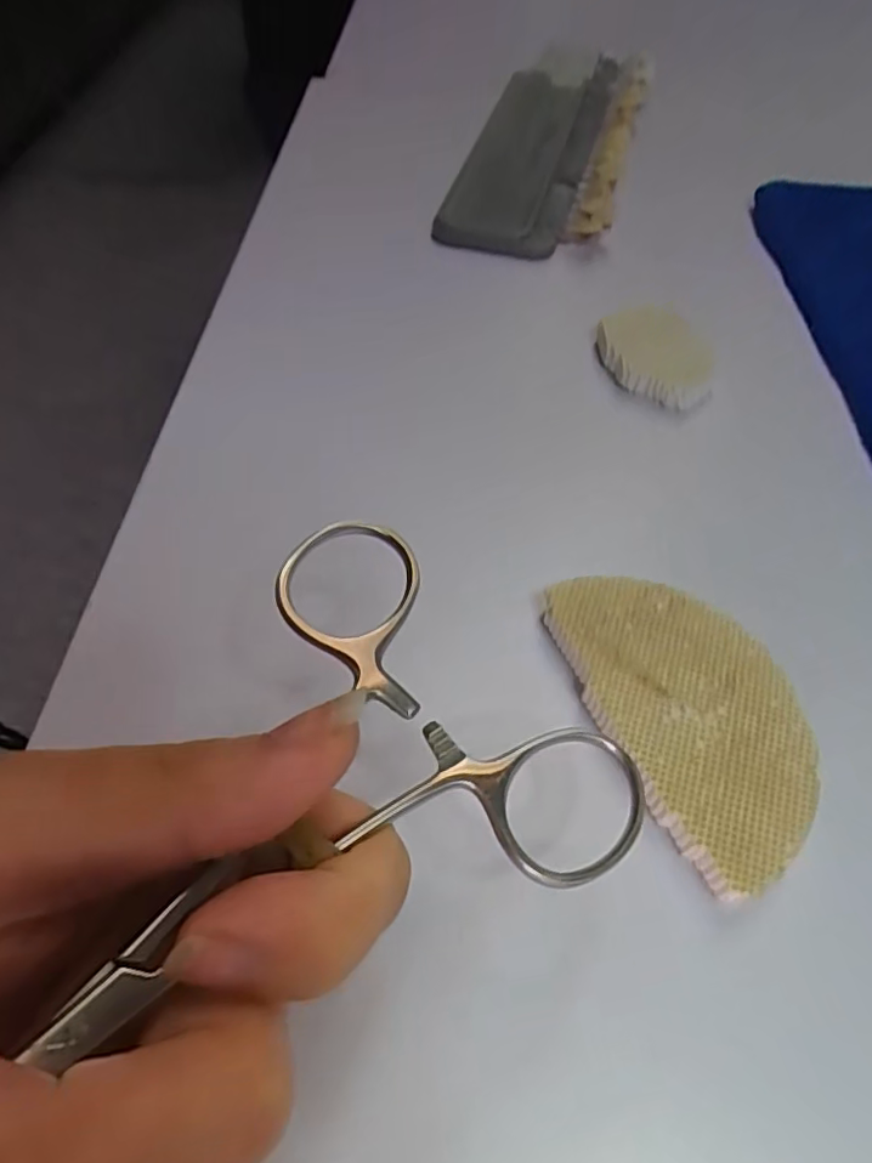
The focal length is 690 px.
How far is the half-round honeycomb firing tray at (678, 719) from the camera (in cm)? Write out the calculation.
Opposite edges: (575, 578), (766, 888)
Physical size ~ 8.3 cm
Size in the image = sqrt((766 - 575)**2 + (888 - 578)**2) = 364 px
Distance = focal length * physical size / size in the image = 690 * 8.3 / 364 = 15.7 cm
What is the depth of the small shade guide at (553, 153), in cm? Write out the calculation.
Opposite edges: (568, 47), (511, 256)
Physical size ~ 9.8 cm
Size in the image = sqrt((568 - 511)**2 + (256 - 47)**2) = 217 px
Distance = focal length * physical size / size in the image = 690 * 9.8 / 217 = 31.2 cm
